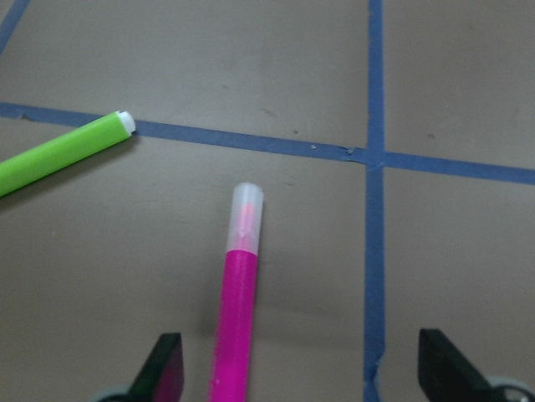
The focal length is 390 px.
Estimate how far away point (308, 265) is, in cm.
19.4
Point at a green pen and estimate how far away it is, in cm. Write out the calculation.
Pixel: (112, 129)
Endpoints: (57, 137), (69, 164)
Size in the image = √((69 − 57)² + (164 − 137)²) = 30 px
Actual size ≈ 1.5 cm
Depth = focal length × actual size ÷ size in the image = 390 × 1.5 ÷ 30 = 19.5 cm
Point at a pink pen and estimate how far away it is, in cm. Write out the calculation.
Pixel: (236, 305)
Endpoints: (222, 291), (253, 295)
Size in the image = √((253 − 222)² + (295 − 291)²) = 31 px
Actual size ≈ 1.5 cm
Depth = focal length × actual size ÷ size in the image = 390 × 1.5 ÷ 31 = 18.9 cm
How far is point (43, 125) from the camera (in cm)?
22.3
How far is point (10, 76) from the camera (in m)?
0.237
